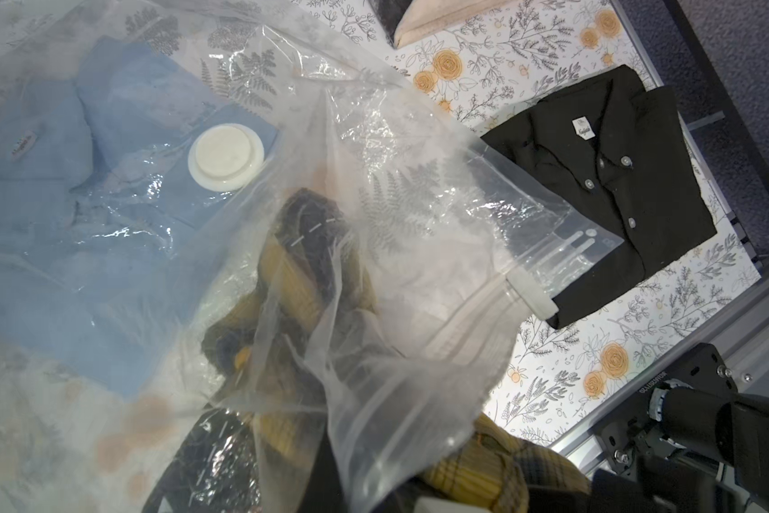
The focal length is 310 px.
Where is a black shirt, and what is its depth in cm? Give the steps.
Pixel: (610, 181)
Edge pixels: (567, 87), (638, 283)
Apparent size = √((638 - 567)² + (283 - 87)²) = 208 px
Real size ≈ 24.6 cm
Distance from the camera = focal length · real size / apparent size = 310 · 24.6 / 208 = 36.7 cm
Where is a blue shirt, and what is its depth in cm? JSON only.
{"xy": [45, 204], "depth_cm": 29.8}
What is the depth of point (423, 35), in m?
0.383
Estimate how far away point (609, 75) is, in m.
0.408
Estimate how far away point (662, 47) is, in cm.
46.9
